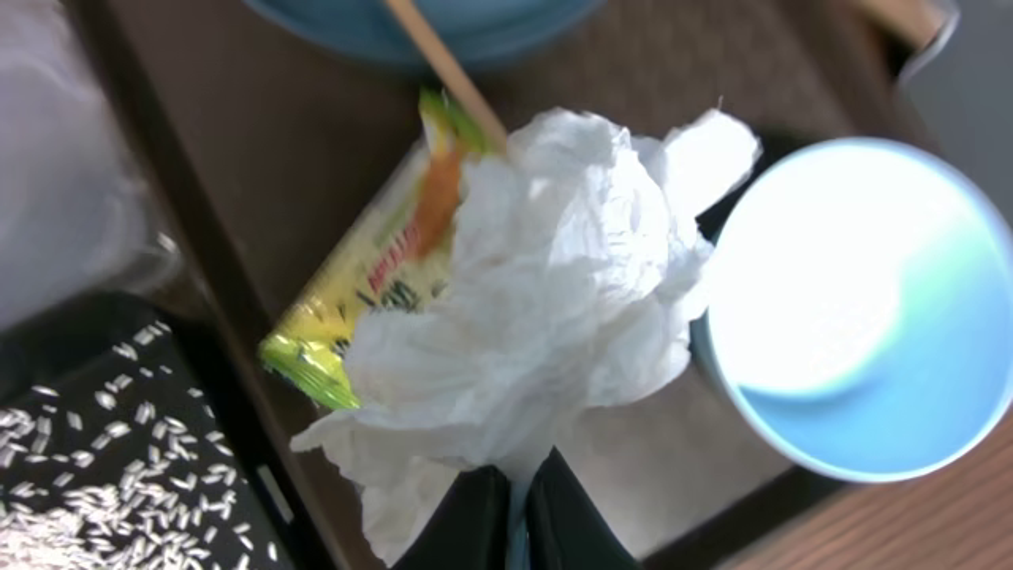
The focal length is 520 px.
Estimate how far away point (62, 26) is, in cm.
21.7
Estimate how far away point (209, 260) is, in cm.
21.2
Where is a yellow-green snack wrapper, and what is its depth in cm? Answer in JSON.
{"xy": [385, 269], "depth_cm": 22.0}
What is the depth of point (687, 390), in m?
0.224
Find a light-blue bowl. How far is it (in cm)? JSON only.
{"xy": [852, 334], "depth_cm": 22.9}
